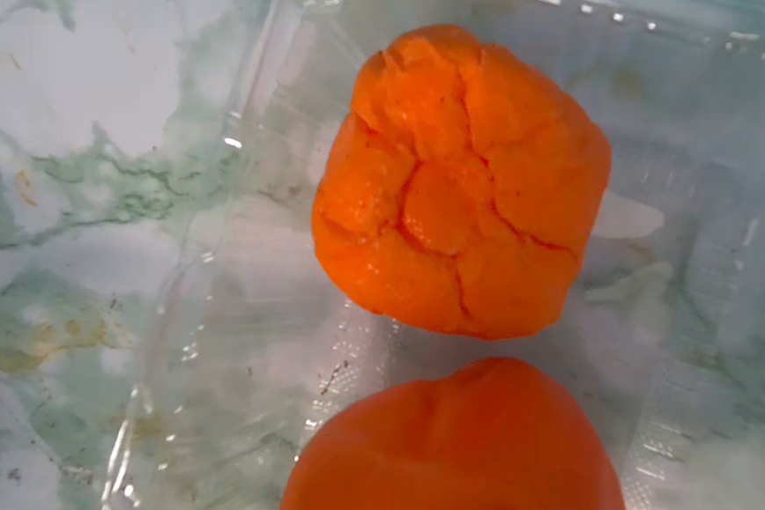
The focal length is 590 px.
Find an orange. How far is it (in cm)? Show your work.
Position in the image: (467, 170)
Edge pixels: (334, 142), (591, 229)
Size in pixels = sqrt((591 - 334)**2 + (229 - 142)**2) = 271 px
Actual size ~ 5.6 cm
Depth = focal length * actual size / size in pixels = 590 * 5.6 / 271 = 12.2 cm
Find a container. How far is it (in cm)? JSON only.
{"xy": [755, 338], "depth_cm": 15.1}
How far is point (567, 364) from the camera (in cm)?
16.0
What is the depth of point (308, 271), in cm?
17.4
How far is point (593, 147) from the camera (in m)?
0.121
